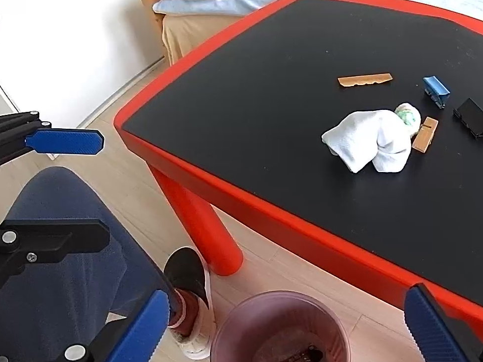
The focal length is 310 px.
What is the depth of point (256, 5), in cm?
66.0
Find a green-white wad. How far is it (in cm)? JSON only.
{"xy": [408, 114], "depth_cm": 24.4}
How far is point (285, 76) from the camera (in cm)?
33.4
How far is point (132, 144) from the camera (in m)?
0.340
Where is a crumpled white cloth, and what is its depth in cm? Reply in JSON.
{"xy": [364, 143], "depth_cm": 21.4}
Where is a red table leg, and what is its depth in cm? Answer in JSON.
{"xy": [205, 226], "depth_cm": 56.6}
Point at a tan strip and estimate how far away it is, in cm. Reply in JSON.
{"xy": [364, 79], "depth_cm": 30.3}
